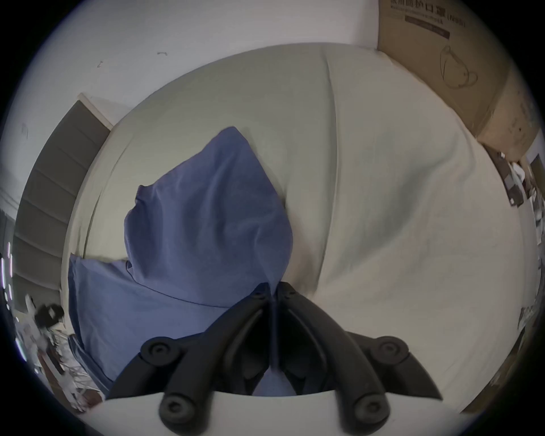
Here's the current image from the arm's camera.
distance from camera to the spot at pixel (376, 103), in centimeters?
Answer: 17.7 centimeters
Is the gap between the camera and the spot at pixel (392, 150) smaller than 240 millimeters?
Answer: yes
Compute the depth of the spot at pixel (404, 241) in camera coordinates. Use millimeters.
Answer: 114 millimeters
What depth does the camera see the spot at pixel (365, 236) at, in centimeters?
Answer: 12.3 centimeters
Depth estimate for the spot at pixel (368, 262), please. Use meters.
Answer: 0.115 meters
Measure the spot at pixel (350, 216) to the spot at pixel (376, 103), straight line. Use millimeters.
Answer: 211 millimeters
